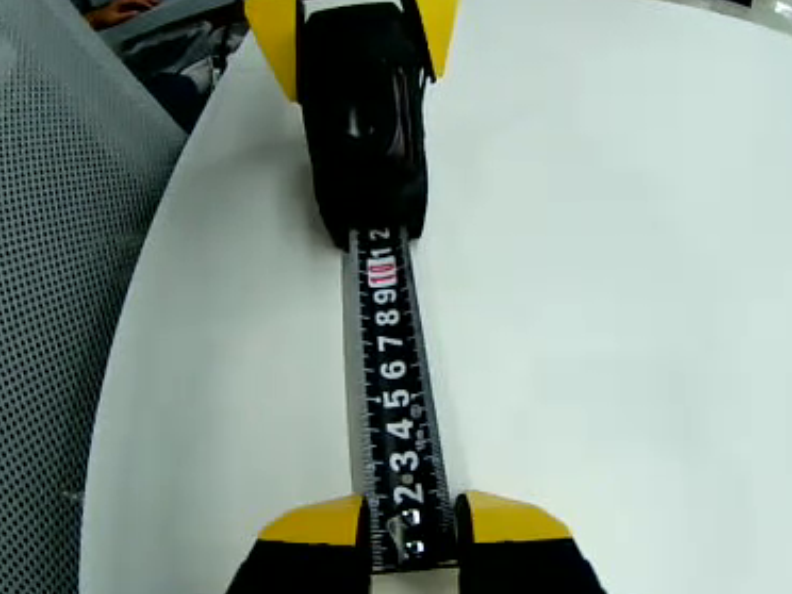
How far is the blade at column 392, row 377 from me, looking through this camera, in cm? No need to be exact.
14cm

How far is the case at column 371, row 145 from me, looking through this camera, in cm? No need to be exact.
15cm

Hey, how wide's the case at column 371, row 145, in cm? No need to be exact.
4cm

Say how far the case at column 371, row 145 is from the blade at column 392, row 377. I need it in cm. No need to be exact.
8cm

